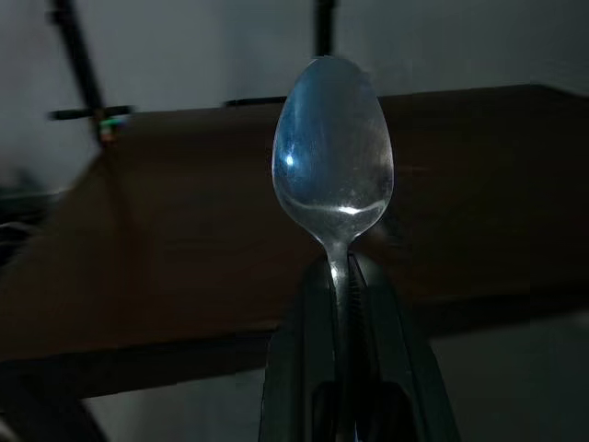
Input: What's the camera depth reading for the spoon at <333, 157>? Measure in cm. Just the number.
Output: 12.1
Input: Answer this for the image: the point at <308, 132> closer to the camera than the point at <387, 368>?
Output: No
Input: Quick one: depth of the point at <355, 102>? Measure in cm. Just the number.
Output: 12.6
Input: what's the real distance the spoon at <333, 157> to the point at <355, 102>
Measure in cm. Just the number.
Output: 2.1
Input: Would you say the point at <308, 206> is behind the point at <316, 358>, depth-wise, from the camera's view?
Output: Yes
